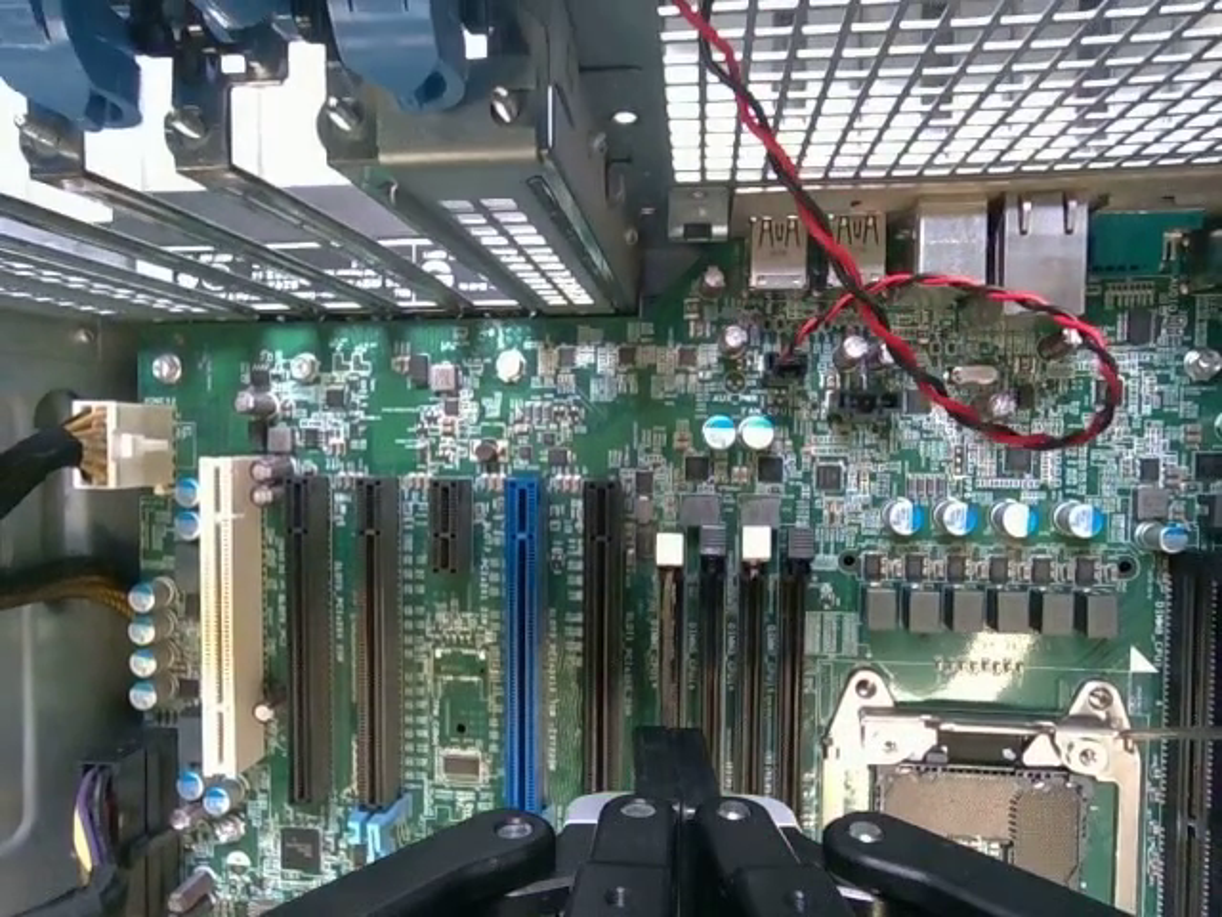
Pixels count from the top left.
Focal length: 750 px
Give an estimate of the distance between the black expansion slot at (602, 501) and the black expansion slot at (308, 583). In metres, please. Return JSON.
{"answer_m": 0.084}
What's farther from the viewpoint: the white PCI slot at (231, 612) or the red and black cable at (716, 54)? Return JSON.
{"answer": "white PCI slot"}
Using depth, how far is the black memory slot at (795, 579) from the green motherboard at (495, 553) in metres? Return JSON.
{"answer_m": 0.079}
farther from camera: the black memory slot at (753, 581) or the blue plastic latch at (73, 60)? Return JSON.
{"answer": "black memory slot"}
